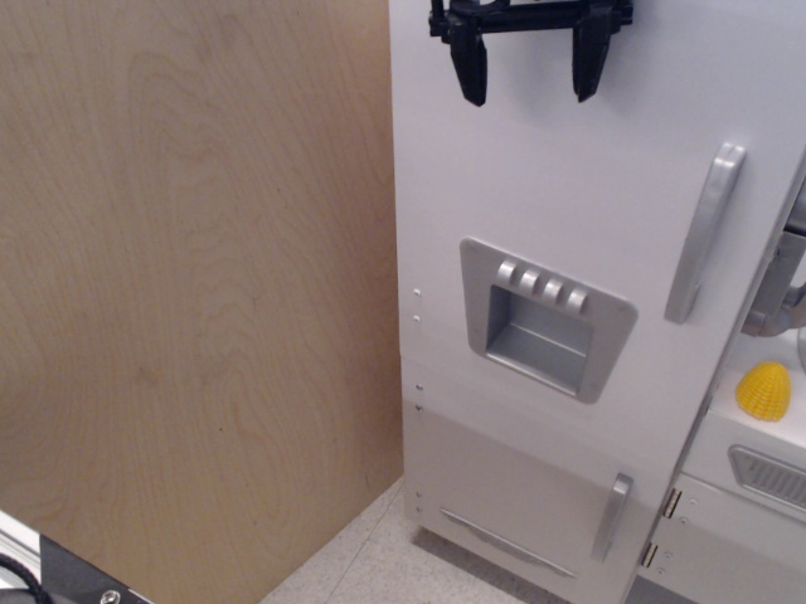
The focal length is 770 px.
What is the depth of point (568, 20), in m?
0.382
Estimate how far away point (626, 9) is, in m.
0.374
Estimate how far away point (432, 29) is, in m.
0.393
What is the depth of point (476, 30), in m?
0.381
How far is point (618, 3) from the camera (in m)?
0.375
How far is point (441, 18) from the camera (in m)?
0.388
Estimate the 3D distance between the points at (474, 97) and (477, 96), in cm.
0.2
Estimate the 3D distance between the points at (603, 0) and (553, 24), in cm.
2.6
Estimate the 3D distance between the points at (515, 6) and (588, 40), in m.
0.041
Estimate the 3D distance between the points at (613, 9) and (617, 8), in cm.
0.2
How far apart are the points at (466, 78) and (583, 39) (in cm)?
6.2
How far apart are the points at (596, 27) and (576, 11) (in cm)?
1.4
